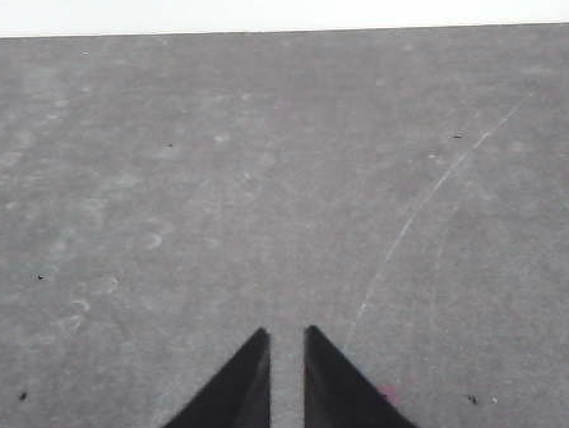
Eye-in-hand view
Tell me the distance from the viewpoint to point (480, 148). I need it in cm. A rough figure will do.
44 cm
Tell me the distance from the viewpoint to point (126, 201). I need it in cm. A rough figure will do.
39 cm
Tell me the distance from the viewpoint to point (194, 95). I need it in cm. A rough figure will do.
53 cm
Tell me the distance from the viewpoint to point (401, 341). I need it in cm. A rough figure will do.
28 cm
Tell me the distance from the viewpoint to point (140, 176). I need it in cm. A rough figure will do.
41 cm
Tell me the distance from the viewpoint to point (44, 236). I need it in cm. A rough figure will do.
35 cm
